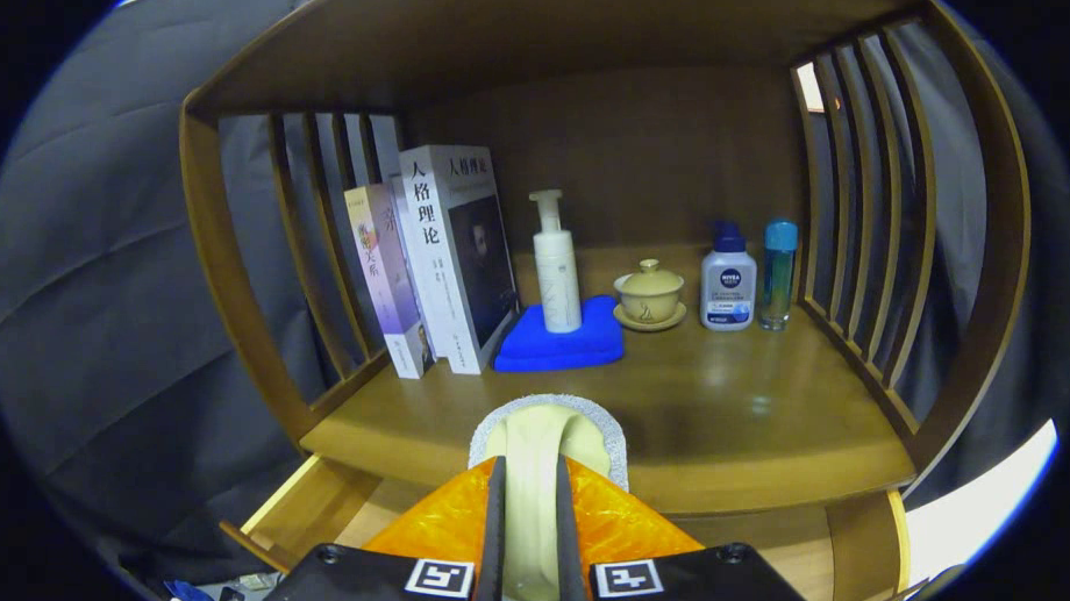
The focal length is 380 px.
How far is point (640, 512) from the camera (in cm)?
9.4
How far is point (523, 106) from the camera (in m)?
0.43
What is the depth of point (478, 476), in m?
0.12
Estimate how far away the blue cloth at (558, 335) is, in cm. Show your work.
True size ≈ 13.2 cm
Edge pixels: (503, 344), (621, 326)
Apparent size = √((621 − 503)² + (344 − 326)²) = 119 px
Depth = focal length × true size / apparent size = 380 × 13.2 / 119 = 42.2 cm
